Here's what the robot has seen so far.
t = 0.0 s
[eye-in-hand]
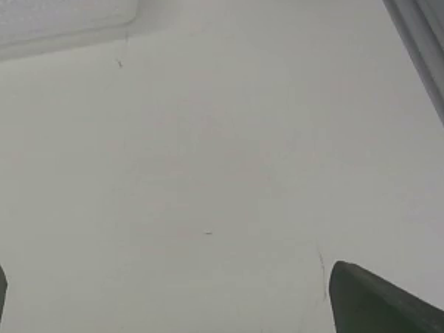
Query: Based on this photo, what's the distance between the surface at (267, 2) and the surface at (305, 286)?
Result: 0.363 m.
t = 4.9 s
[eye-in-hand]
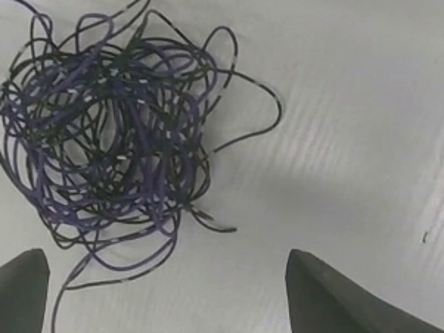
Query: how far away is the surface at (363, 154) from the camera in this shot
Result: 0.251 m.
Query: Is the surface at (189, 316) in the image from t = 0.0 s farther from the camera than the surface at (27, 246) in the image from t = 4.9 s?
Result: Yes.
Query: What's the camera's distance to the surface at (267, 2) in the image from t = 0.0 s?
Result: 0.680 m.
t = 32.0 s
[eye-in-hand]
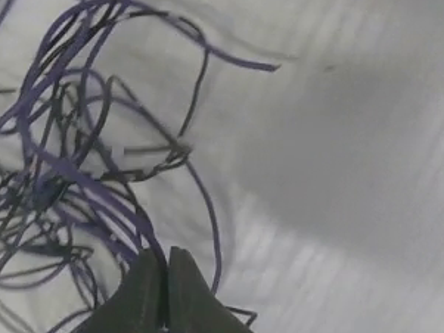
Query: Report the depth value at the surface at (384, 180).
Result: 0.190 m.
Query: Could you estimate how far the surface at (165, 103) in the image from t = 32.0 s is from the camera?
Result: 0.201 m.
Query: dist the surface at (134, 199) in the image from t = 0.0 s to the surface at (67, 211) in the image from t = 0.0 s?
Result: 0.063 m.
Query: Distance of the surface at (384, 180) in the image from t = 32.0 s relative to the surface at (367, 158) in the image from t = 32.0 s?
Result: 0.009 m.
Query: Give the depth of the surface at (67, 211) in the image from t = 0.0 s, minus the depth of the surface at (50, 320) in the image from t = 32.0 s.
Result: 0.281 m.
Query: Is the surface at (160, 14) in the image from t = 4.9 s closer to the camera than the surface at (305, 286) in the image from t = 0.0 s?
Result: Yes.
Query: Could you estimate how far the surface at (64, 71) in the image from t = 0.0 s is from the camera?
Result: 0.635 m.
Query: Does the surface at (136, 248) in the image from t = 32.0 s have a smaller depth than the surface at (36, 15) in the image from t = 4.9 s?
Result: Yes.
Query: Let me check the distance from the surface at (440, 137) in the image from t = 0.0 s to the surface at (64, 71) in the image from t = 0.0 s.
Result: 0.391 m.
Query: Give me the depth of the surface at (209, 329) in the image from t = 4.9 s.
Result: 0.268 m.
